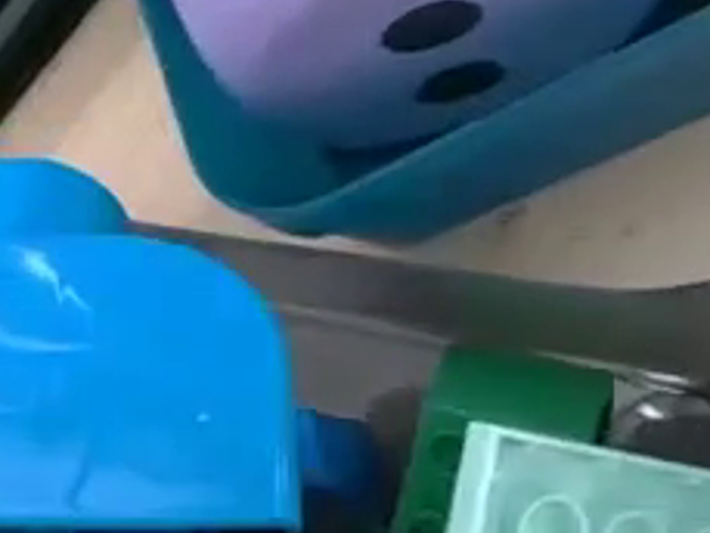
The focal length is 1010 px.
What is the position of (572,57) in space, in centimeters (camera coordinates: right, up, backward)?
(4.0, 3.9, -20.3)

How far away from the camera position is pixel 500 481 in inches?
6.60

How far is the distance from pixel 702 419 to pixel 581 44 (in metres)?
0.074

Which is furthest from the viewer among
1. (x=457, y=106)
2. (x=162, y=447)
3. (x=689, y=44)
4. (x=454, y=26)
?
(x=457, y=106)

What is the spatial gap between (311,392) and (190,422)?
13.4cm

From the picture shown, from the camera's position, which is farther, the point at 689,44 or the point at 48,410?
the point at 689,44

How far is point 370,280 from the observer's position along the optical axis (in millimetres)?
219

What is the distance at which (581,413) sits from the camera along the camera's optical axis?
0.626ft

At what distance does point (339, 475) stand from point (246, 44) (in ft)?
0.270

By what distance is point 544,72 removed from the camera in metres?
0.208

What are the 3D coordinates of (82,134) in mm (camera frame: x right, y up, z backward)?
(-73, 35, -263)

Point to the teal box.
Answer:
(634, 119)

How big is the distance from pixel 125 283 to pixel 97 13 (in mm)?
181

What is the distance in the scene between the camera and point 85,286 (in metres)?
0.104

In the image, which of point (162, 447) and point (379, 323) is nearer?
point (162, 447)

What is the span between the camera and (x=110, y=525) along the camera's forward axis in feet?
0.287

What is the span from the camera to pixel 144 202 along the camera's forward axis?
10.00 inches

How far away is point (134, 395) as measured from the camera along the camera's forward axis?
0.314ft
